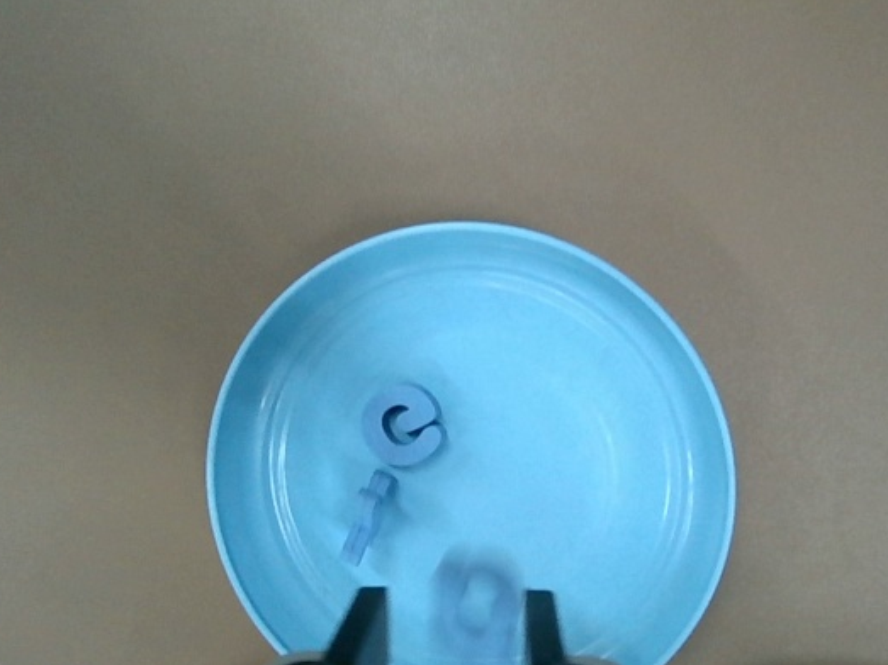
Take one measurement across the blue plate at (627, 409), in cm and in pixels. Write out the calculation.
Real size ≈ 19.6 cm
Edge pixels: (228, 576), (710, 378)
Apparent size = √((710 − 228)² + (576 − 378)²) = 521 px
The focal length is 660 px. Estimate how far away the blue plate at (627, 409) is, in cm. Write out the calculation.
Distance from the camera = focal length × real size ÷ apparent size = 660 × 19.6 ÷ 521 = 24.8 cm
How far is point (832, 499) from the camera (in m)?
0.256
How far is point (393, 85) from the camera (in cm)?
25.1
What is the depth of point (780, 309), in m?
0.249
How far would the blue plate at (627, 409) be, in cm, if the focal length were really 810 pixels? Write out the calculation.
Distance from the camera = focal length × real size ÷ apparent size = 810 × 19.6 ÷ 521 = 30.5 cm
